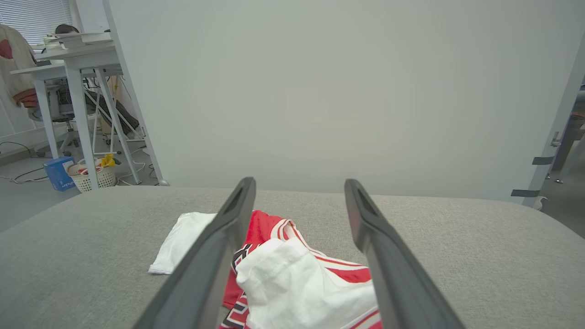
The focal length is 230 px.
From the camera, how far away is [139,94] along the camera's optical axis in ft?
2.436

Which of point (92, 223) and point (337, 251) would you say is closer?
point (337, 251)

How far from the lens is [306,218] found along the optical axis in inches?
15.23

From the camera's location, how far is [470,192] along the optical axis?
0.582 meters

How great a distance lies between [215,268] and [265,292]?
13.8 centimetres

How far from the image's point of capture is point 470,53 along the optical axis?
18.14 inches

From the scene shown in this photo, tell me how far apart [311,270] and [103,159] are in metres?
1.688

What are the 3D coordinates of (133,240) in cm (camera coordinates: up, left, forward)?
(-12.4, 25.5, 35.5)

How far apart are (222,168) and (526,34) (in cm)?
83.8

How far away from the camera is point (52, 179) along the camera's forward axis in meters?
1.392

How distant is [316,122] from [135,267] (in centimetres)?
49.6

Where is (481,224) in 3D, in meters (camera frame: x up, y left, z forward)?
(-0.098, -0.306, 0.349)

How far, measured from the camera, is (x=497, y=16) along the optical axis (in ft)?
1.379

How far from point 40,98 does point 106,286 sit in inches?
71.38

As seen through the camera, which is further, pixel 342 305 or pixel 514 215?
pixel 514 215

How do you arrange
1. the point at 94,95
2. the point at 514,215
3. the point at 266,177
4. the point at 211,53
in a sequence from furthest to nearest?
the point at 94,95, the point at 266,177, the point at 211,53, the point at 514,215

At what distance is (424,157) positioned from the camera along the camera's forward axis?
0.578 metres

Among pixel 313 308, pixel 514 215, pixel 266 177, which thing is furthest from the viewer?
pixel 266 177

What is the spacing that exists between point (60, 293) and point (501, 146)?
2.842 feet

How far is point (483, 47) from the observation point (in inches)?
17.69

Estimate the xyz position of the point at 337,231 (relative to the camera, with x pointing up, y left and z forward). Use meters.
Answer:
(-0.106, -0.072, 0.348)

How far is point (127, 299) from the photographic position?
0.257 meters

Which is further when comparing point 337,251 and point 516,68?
point 516,68
